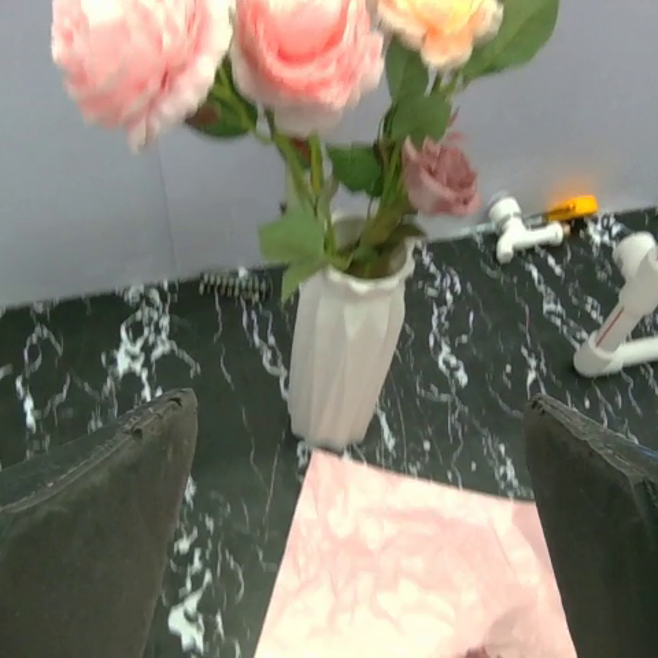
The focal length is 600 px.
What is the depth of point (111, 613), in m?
0.100
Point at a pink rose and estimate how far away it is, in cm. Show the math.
Pixel: (140, 48)
Endpoints: (63, 74), (214, 74)
Apparent size = 214 - 63 = 151 px
Actual size ≈ 5.5 cm
Depth = focal length * actual size / apparent size = 600 * 5.5 / 151 = 21.9 cm
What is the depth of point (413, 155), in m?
0.328
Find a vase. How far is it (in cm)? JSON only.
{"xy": [350, 309], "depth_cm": 39.5}
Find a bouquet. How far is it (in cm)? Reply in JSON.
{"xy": [250, 69], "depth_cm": 25.2}
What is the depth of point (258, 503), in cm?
52.4
